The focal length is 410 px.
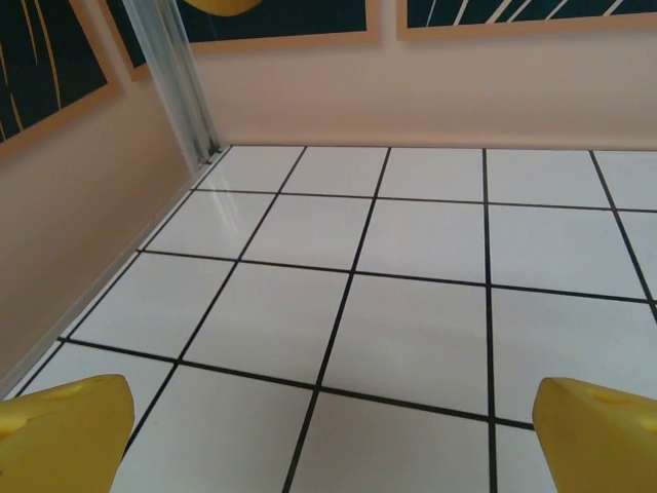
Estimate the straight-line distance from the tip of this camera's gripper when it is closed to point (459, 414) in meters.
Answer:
0.160

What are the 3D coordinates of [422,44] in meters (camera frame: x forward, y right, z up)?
(0.418, 0.099, 0.211)

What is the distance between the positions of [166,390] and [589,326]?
27.2 cm

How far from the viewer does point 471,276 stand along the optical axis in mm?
298

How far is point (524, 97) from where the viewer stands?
0.423 metres

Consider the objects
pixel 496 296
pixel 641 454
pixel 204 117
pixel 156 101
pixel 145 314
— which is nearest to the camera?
pixel 641 454

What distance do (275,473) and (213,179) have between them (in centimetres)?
33.1

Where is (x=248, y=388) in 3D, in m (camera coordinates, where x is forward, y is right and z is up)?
(0.253, -0.049, -0.087)

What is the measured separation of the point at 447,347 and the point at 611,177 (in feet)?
0.812

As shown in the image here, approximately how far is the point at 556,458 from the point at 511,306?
0.202 metres

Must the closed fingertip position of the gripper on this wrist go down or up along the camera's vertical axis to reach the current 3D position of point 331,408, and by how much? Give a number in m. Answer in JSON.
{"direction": "down", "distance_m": 0.059}

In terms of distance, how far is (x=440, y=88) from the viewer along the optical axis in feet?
1.450

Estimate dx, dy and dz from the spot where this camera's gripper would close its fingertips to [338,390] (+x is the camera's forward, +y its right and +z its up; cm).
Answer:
(15.0, 0.6, -5.1)

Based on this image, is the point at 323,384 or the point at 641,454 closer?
the point at 641,454

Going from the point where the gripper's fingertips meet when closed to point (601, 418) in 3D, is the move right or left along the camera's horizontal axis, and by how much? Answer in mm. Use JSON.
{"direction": "right", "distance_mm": 48}

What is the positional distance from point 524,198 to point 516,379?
0.185 meters

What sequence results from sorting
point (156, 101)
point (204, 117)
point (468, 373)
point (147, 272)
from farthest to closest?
point (204, 117) > point (156, 101) > point (147, 272) > point (468, 373)

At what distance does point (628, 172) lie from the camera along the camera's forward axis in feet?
1.207

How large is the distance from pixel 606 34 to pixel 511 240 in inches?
8.89

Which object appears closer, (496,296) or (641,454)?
(641,454)

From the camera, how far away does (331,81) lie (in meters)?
0.471

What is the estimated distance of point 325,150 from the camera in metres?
0.473

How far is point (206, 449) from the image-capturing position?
8.96 inches

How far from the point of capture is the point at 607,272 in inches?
11.17

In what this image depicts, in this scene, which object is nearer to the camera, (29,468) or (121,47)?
(29,468)

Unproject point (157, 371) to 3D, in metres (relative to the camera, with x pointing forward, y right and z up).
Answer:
(0.272, -0.114, -0.082)

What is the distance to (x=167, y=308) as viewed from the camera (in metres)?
0.315
